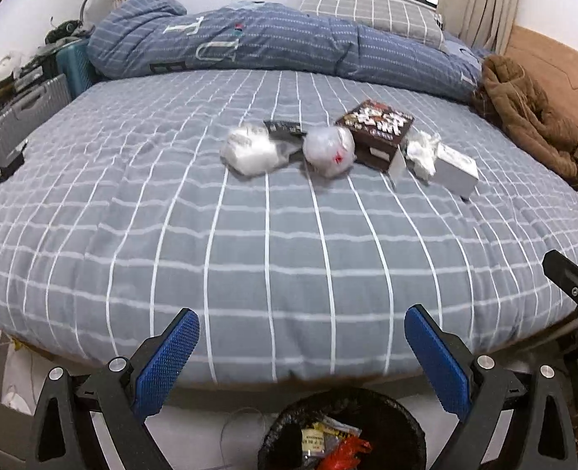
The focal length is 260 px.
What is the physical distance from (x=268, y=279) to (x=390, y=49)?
884 millimetres

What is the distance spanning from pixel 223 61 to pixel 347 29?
42.5 cm

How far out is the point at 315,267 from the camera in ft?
0.66

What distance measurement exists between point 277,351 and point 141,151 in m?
0.32

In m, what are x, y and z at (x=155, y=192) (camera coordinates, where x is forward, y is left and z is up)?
(0.249, 0.145, 0.046)

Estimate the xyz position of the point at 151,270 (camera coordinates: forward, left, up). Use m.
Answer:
(0.189, 0.114, -0.028)

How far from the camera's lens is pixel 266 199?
26.2 centimetres

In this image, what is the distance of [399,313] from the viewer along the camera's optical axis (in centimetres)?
18.5

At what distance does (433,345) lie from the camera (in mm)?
76

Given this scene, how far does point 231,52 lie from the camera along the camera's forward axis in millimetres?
676

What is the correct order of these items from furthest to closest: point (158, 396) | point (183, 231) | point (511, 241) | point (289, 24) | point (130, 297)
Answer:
point (289, 24), point (511, 241), point (183, 231), point (130, 297), point (158, 396)

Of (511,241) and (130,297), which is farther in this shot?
(511,241)

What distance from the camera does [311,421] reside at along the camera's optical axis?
0.44m

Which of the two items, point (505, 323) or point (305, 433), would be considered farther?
point (305, 433)

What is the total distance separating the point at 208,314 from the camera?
7.00 inches

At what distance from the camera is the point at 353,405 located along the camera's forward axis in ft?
1.25

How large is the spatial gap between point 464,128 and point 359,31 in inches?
18.50

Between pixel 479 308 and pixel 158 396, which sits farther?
pixel 479 308

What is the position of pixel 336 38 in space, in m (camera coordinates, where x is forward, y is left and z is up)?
(0.636, -0.144, 0.634)

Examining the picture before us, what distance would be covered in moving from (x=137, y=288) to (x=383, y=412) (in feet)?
1.43

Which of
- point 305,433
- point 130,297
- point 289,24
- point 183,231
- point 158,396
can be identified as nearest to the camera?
point 158,396

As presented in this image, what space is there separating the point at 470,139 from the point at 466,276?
462 millimetres

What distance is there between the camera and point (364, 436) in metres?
0.42
